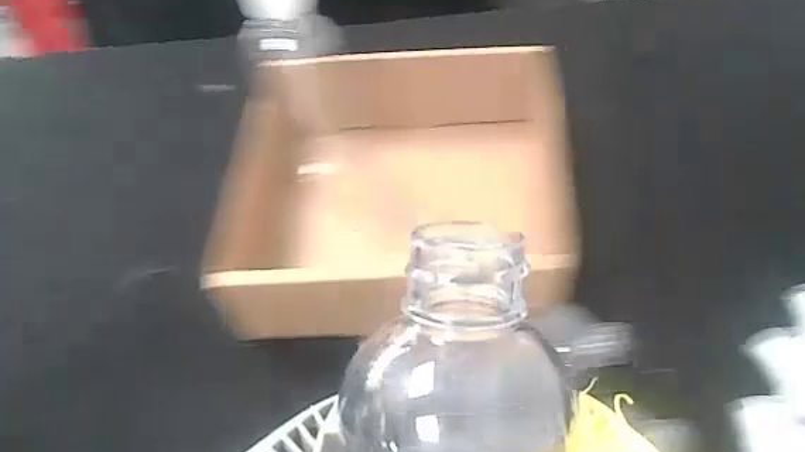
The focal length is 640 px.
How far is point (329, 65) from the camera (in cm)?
36.7
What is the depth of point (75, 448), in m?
0.302
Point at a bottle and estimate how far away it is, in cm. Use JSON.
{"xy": [456, 399], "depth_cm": 9.9}
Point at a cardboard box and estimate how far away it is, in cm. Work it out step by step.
Location: (362, 147)
Opposite edges: (219, 202), (571, 182)
Size in the image = √((571 - 219)² + (202 - 182)²) = 353 px
Physical size ≈ 20.1 cm
Depth = focal length · physical size / size in the image = 640 · 20.1 / 353 = 36.4 cm
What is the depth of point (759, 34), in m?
0.396
